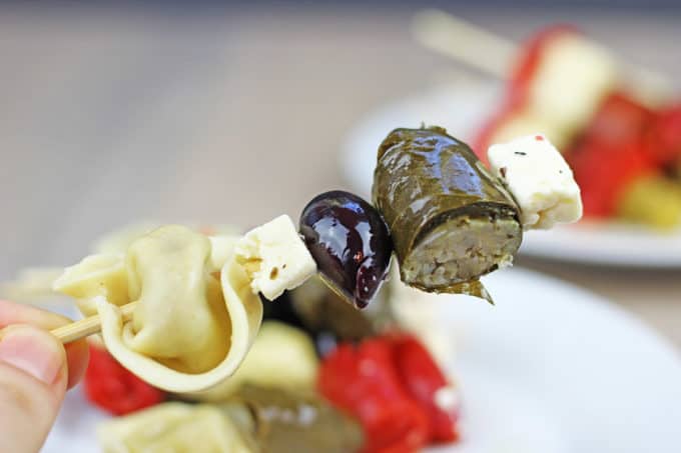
The actual distance between the green leaf wrapper at pixel (443,211) and the kalamata olive at pixel (348,244) is close to 0.7 inches.
In this image, the depth of the spot at (357,362) is roughly 12.9 inches.
Behind the green leaf wrapper at pixel (443,211), at a greater camera distance, sits the roasted red pepper at pixel (612,153), by 7.2 inches.
